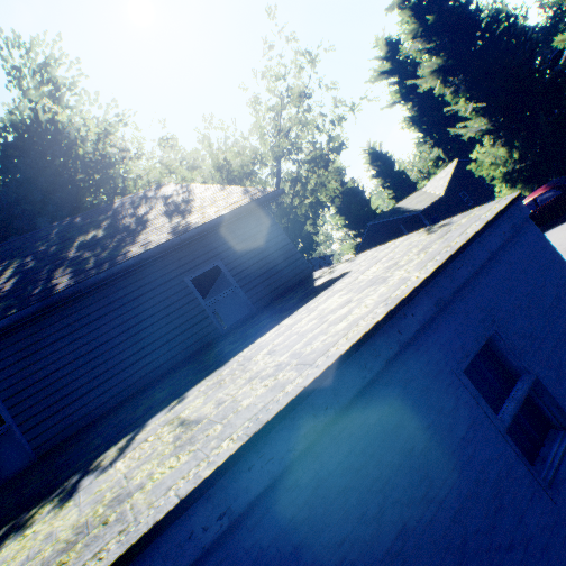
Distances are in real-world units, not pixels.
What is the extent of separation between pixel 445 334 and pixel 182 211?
8140mm

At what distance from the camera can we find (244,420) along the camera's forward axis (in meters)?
2.88

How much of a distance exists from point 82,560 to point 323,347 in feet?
7.78

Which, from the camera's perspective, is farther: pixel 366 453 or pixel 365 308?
pixel 365 308

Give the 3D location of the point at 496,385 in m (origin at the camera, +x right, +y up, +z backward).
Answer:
(2.53, -1.22, -4.34)

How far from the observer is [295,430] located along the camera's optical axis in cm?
281

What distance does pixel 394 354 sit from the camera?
11.6 feet

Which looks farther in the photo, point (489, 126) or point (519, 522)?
point (489, 126)

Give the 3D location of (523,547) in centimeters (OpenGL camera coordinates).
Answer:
(216, -238, -330)

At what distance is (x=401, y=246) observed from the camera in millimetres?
6300

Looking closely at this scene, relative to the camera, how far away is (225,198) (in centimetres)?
1038

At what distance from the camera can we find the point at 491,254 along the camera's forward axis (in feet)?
15.5

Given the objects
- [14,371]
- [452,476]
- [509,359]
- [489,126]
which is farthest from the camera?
[489,126]

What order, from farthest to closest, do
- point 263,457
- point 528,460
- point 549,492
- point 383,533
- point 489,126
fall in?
point 489,126 > point 528,460 > point 549,492 > point 383,533 > point 263,457

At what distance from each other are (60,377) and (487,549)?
6.85 meters

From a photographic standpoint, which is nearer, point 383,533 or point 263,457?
point 263,457

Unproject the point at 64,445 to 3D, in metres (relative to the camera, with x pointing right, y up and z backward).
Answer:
(-3.71, -2.76, -5.98)

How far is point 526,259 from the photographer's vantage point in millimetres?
4992

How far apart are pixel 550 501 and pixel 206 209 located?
8.80 metres

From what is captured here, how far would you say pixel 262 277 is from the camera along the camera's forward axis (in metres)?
9.06

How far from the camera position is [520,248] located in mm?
5042

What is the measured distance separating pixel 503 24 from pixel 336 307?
22.3 m

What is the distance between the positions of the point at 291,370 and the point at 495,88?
75.3 feet
